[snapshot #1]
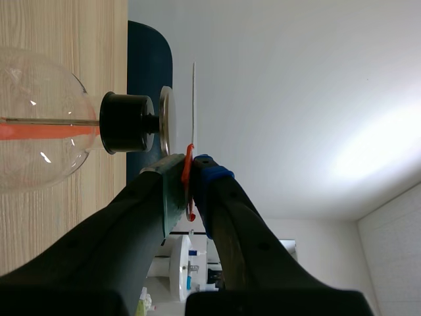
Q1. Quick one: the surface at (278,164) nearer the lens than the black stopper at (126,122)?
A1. no

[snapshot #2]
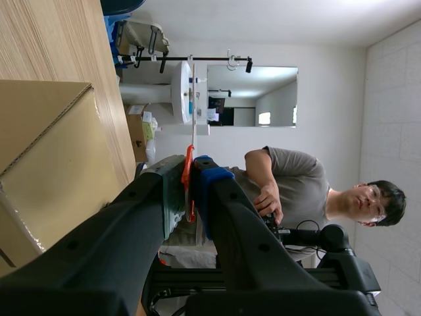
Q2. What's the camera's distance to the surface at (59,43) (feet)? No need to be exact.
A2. 1

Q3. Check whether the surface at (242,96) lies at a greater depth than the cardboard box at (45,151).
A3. yes

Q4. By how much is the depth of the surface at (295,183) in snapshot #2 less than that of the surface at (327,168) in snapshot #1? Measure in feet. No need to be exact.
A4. 2

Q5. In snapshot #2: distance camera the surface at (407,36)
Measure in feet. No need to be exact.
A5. 6

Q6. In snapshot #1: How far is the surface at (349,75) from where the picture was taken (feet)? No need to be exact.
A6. 3

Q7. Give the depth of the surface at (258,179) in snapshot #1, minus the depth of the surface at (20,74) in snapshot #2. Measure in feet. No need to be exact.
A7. 5

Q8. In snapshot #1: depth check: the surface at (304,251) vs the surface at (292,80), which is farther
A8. surface at (304,251)

